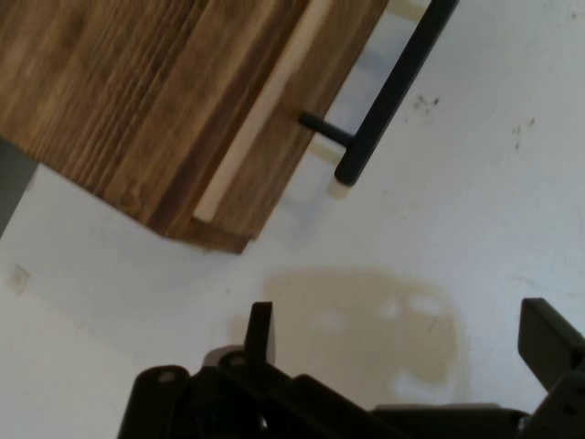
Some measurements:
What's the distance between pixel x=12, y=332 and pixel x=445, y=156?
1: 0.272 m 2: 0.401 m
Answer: 2
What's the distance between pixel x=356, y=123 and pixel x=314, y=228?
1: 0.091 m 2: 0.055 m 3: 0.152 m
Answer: 1
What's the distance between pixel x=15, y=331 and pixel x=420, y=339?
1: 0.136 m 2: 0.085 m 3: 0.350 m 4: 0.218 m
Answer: 3
